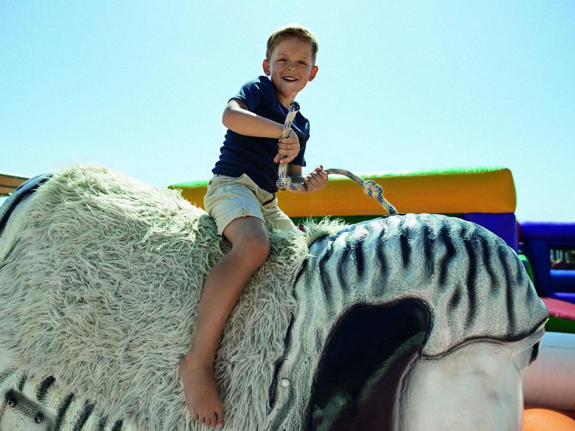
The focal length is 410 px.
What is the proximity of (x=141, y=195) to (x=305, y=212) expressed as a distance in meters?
1.88

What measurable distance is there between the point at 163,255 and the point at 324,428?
0.48 metres

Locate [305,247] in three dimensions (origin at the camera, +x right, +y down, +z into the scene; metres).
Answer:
(0.04, 0.07, 0.85)

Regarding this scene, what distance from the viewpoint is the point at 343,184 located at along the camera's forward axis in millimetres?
2733

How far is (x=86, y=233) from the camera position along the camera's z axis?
945mm

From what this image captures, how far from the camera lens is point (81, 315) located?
2.80 ft

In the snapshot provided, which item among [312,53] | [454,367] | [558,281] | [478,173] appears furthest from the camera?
[558,281]

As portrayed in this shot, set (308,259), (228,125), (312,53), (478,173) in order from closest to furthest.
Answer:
(308,259) → (228,125) → (312,53) → (478,173)

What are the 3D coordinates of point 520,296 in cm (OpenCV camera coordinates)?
(39, 14, 70)

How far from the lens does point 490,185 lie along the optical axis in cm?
247

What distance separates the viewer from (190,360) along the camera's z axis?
0.77 metres

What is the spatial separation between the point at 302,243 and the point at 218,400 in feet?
1.11

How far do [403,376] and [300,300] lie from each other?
0.71ft

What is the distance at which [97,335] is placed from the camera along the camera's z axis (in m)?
0.84

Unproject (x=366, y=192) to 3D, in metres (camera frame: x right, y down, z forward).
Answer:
(0.20, -0.06, 1.03)

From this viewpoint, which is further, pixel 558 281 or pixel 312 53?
pixel 558 281

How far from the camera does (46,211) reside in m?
0.99

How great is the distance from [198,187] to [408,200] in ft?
4.91

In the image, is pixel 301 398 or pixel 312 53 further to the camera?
pixel 312 53

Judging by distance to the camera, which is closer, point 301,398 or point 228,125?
point 301,398

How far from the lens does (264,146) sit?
3.92 feet

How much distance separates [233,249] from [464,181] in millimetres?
2049

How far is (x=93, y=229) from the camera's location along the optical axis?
95 cm
